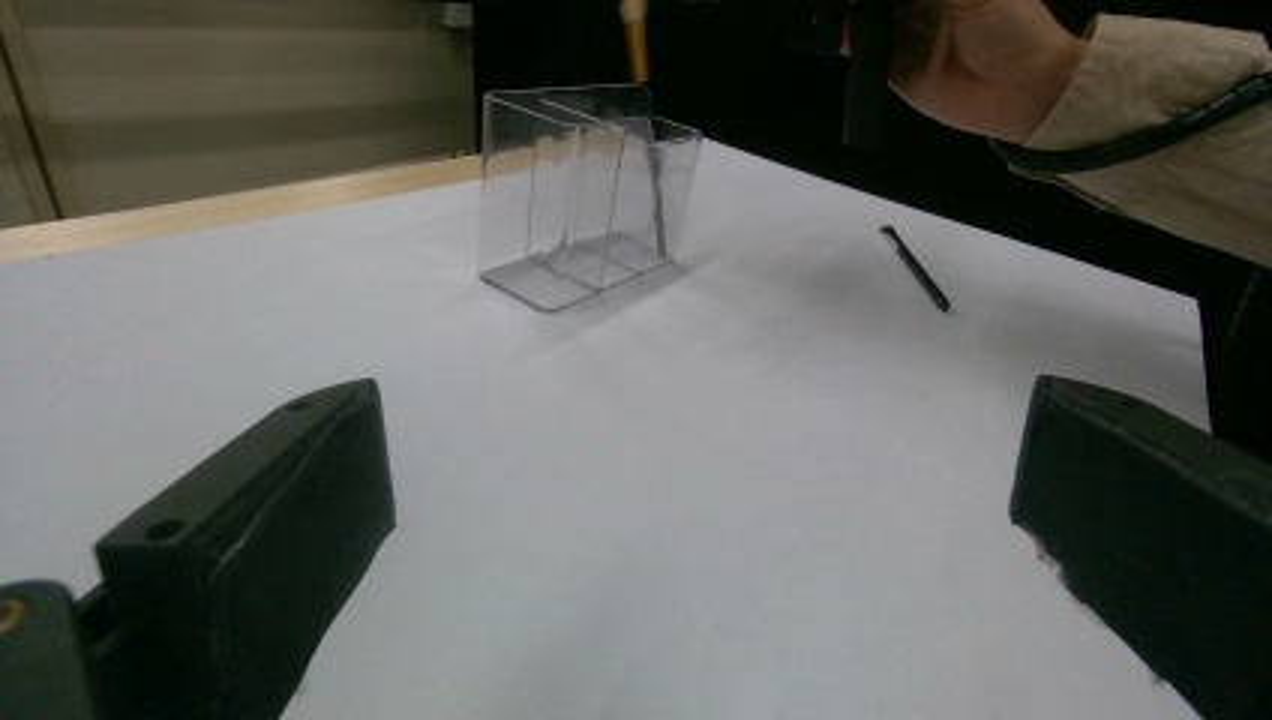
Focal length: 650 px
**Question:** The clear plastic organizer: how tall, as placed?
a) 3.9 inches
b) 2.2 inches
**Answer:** a)

